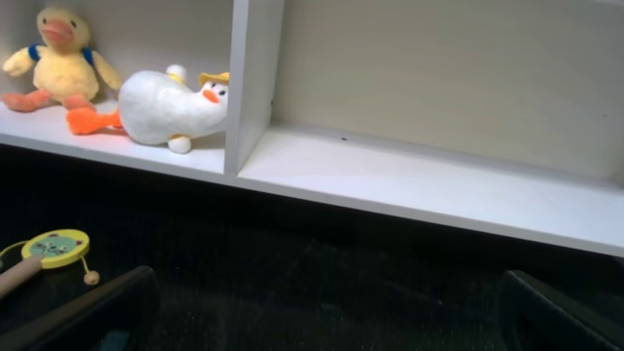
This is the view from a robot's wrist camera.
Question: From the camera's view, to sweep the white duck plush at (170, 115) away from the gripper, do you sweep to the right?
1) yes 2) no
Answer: 2

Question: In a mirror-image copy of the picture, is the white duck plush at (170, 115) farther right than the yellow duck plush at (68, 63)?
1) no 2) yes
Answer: 1

